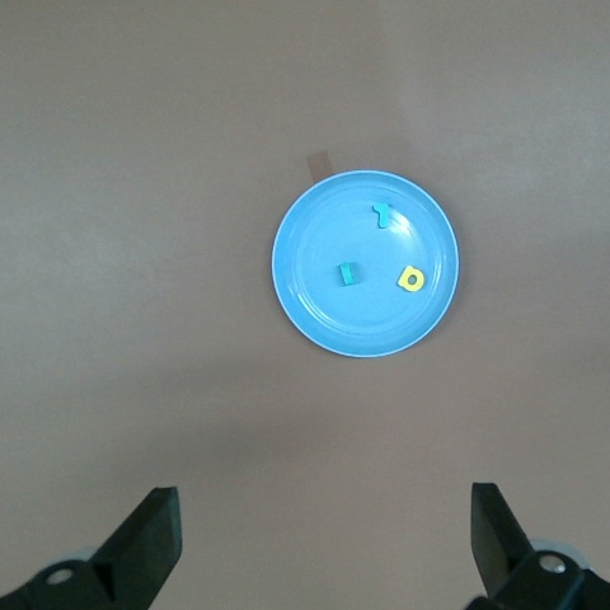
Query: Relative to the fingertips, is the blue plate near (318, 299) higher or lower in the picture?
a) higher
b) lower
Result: a
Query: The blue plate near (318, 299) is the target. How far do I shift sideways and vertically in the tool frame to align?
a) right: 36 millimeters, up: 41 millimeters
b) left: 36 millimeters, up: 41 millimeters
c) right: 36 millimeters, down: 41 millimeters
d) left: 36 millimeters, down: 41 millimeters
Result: b
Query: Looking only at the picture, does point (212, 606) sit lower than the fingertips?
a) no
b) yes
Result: b
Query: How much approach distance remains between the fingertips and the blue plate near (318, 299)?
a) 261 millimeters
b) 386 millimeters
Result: b
